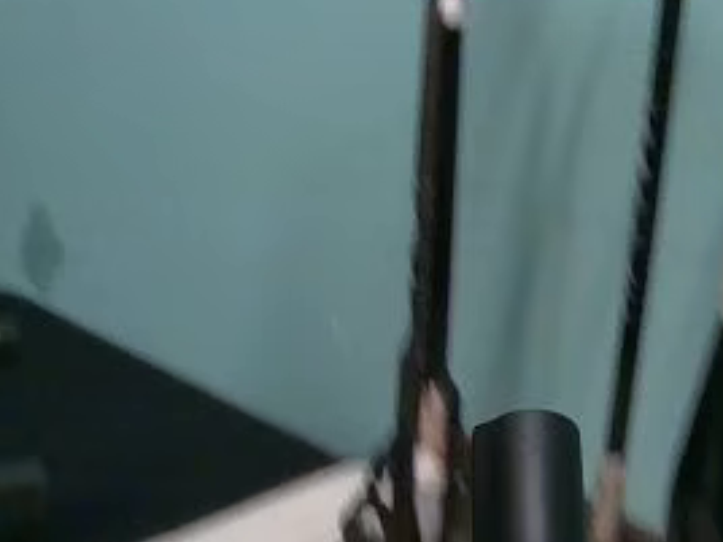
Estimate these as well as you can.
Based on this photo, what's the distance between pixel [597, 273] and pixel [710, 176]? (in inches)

Approximately 3.4in.

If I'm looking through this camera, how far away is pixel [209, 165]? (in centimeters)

Approximately 67.6cm.

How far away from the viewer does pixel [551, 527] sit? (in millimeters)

Approximately 161mm.

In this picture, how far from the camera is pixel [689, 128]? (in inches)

Approximately 17.3in.

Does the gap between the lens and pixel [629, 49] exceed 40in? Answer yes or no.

No.

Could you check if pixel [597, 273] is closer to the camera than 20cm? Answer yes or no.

No.

